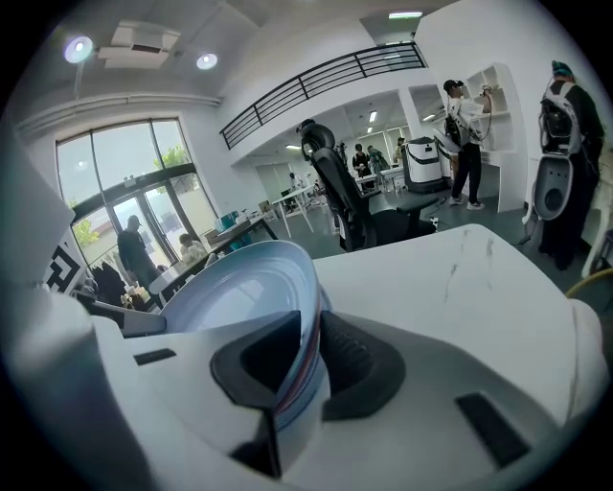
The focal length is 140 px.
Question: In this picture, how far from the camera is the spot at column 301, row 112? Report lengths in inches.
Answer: Approx. 112.3 inches.

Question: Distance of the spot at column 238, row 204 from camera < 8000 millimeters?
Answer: Yes.

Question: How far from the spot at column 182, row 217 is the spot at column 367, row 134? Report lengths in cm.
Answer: Approx. 715.8 centimeters.

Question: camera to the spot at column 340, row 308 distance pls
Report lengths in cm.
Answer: Approx. 17.7 centimeters.

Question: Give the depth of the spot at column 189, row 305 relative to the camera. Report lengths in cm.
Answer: Approx. 13.6 centimeters.

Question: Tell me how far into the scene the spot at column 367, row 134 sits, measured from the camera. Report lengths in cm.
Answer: Approx. 502.8 centimeters.

